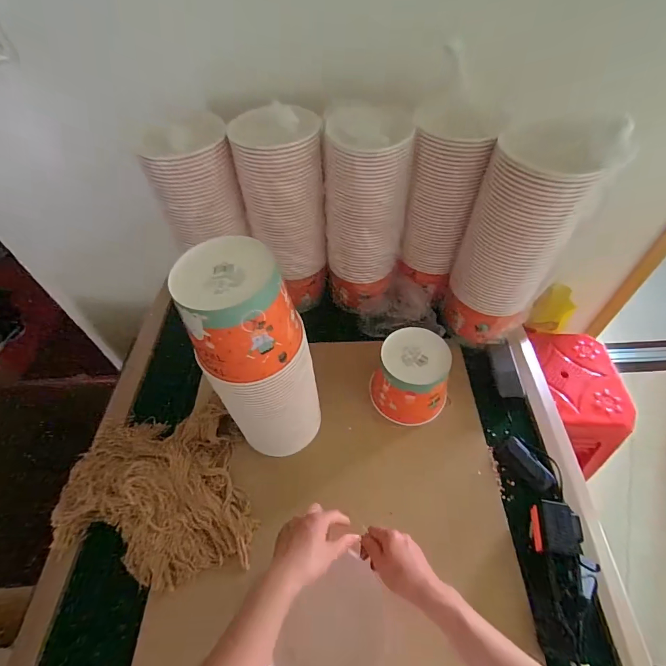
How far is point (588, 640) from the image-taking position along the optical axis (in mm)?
508

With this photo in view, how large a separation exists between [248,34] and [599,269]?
1196 millimetres

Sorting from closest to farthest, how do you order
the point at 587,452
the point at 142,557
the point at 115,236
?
the point at 142,557
the point at 587,452
the point at 115,236

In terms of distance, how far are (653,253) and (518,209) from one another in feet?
2.763

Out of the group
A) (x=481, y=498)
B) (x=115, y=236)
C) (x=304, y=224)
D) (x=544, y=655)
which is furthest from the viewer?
(x=115, y=236)

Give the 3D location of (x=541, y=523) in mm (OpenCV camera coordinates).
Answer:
(329, 301, 584)

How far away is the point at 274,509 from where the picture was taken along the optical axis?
2.292ft

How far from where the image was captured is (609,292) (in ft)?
4.017

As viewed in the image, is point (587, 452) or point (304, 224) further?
point (587, 452)

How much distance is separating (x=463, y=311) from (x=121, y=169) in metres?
0.954

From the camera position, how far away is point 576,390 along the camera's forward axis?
96.4cm

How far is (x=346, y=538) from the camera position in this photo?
48.6 cm

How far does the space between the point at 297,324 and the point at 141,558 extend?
461mm

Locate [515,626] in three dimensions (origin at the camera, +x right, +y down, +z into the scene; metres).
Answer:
(0.270, 0.435, 0.546)

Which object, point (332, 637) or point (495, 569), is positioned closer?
point (495, 569)

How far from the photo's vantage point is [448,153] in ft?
2.092

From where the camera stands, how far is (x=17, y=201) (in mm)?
878

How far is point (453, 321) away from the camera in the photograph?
82.1cm

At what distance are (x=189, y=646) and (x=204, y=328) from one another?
0.503 m

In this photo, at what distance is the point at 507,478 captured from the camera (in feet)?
2.221

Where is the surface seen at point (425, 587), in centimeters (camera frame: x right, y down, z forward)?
(10.8, 29.7, 43.2)

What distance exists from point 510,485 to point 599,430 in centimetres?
44.3

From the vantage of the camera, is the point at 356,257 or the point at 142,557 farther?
the point at 356,257
